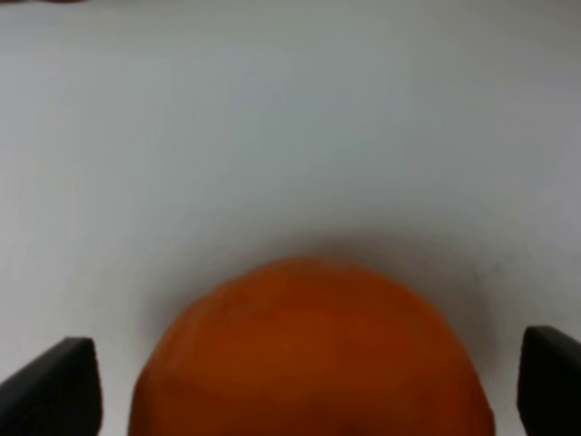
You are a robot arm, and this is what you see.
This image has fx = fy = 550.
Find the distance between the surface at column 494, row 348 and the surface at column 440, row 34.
Estimated: 0.08 metres.

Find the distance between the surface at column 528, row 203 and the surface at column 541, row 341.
Estimated: 0.05 metres.

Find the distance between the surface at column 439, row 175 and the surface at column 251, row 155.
Estimated: 0.05 metres.

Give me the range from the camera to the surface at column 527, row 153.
The surface at column 527, row 153 sits about 0.14 metres away.

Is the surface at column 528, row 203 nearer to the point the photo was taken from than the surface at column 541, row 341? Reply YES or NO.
NO

